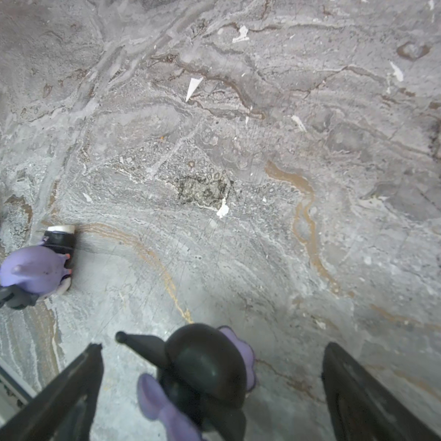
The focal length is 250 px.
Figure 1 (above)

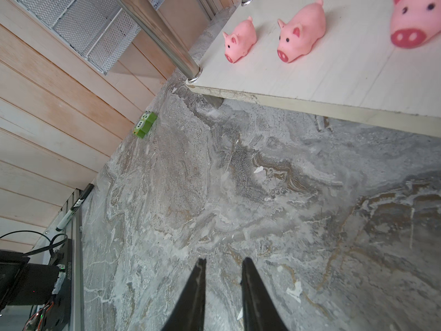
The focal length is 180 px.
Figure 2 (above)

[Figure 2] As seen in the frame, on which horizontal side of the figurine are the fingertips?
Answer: Left.
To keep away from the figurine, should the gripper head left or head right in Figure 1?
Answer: Right.
